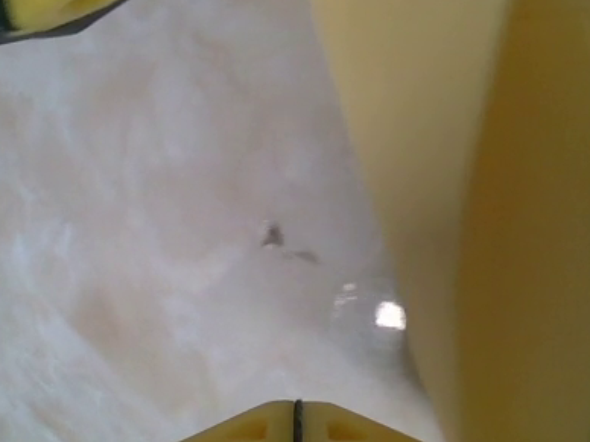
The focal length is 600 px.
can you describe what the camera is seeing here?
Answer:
it's a blurry close-up of a pale, mottled surface with a small dark speck near the middle and a bright reflection to the lower right. a large yellow object fills the right side, and yellow gripper parts show at the bottom edge. there's also a bit of something yellow and black in the top left corner.
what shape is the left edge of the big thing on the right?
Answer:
it's a long, gently curved edge that slants down to the right.
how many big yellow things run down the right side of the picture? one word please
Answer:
one
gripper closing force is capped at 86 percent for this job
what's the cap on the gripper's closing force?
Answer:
86 percent
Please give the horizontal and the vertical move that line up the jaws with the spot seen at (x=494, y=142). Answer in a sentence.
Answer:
Jog 26 mm to the right and 45 mm up.
